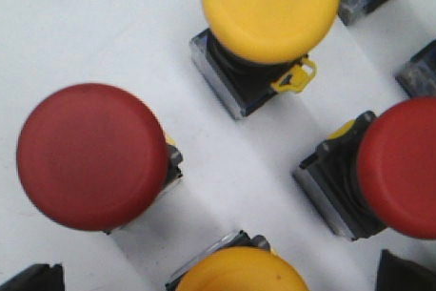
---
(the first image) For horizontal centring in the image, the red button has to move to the right.
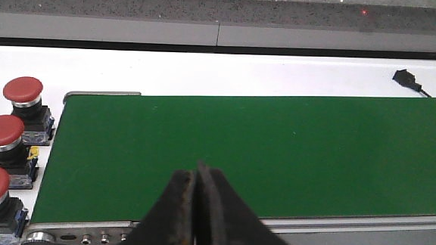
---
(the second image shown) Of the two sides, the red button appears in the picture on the left.
